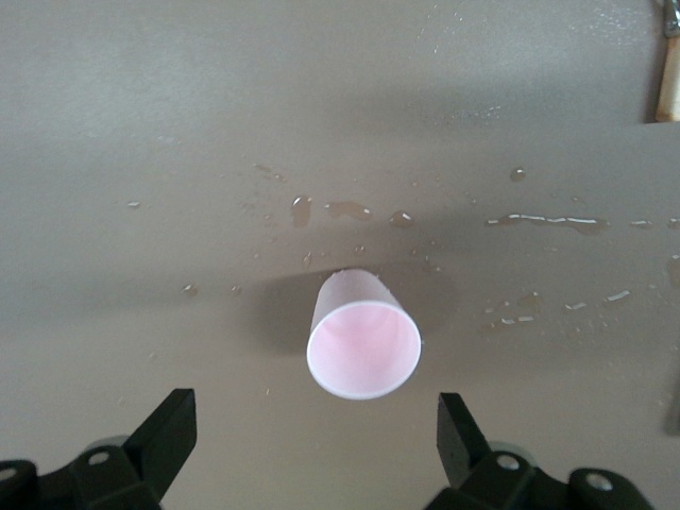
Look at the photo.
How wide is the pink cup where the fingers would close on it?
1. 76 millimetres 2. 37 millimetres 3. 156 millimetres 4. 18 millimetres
1. 76 millimetres
